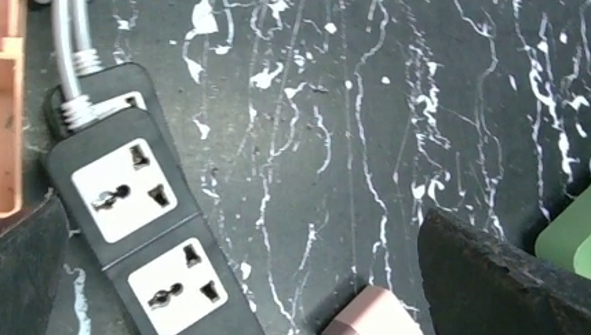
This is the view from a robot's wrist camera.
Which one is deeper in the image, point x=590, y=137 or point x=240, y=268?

Point x=590, y=137

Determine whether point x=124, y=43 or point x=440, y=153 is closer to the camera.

Point x=124, y=43

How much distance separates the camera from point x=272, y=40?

34.8 cm

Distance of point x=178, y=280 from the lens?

25.7 cm

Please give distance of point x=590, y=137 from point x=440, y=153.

13.3 cm

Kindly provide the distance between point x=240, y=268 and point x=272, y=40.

13.3 cm

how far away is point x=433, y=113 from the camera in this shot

39.4 cm

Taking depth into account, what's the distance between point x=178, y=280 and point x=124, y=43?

13.5 cm

